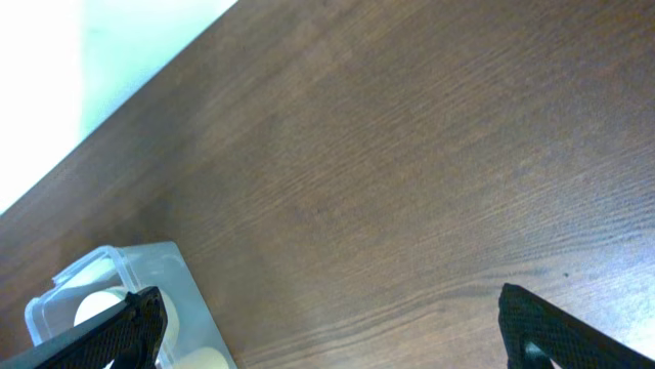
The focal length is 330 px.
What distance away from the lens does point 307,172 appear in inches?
14.84

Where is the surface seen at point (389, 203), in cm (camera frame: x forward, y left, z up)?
(34.4, -6.7, -2.1)

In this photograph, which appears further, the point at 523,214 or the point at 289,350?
the point at 289,350

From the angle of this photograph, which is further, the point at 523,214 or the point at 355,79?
the point at 355,79

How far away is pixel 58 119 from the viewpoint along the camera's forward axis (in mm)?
455

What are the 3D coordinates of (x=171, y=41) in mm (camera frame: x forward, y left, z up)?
(422, 196, 181)

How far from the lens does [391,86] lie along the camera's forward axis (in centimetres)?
34.1

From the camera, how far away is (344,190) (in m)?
0.361

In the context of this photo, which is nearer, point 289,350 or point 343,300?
point 343,300

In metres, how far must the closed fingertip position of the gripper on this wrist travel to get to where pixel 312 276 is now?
0.290

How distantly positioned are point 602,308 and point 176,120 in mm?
503

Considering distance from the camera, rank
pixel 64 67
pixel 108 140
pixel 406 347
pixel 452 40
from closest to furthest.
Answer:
pixel 452 40
pixel 406 347
pixel 64 67
pixel 108 140

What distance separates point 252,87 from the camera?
0.401 metres

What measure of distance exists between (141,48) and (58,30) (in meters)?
0.083

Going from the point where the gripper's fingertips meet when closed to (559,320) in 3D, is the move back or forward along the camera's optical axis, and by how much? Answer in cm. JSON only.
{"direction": "back", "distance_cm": 2.6}

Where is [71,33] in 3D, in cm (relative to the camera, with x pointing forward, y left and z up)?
(35.4, 27.3, 16.1)

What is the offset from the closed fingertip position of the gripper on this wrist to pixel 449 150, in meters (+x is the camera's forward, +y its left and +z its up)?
(0.228, -0.122, 0.067)

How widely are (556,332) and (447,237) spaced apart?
0.877 ft

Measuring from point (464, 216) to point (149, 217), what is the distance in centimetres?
40.7

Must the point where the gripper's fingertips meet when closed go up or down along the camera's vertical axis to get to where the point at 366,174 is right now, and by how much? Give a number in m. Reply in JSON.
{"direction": "up", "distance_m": 0.044}

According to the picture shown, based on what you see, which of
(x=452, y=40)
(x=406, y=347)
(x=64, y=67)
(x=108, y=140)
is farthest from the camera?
(x=108, y=140)

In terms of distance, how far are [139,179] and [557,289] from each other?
0.513m

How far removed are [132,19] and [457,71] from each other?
357 millimetres

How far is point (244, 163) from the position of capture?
16.02 inches

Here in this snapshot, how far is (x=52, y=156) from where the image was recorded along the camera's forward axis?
519 mm

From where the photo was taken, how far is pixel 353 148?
0.357 metres

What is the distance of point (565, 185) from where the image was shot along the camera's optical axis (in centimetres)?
28.8
